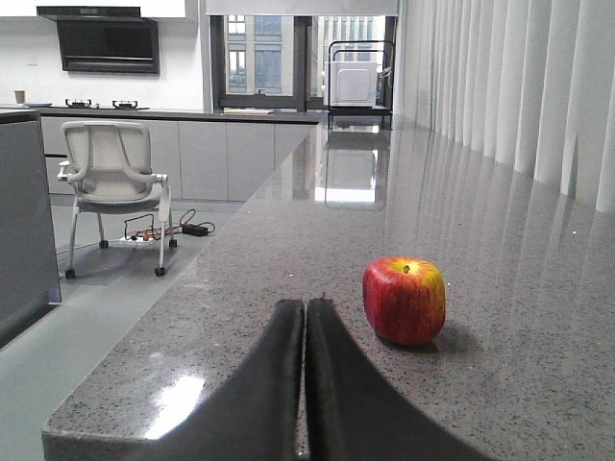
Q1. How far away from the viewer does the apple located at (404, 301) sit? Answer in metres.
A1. ~0.375 m.

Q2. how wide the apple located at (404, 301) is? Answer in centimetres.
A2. ~6.6 cm.

